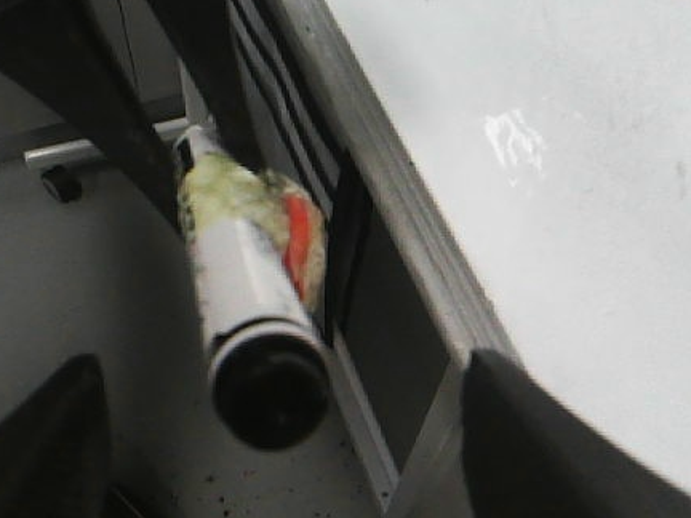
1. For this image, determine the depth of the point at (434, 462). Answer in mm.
491 mm
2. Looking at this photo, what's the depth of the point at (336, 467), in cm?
109.4 cm
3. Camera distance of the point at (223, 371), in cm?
10.0 cm
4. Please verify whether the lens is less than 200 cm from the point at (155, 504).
Yes
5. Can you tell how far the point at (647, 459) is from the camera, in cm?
22.7 cm
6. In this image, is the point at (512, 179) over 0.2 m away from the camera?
Yes
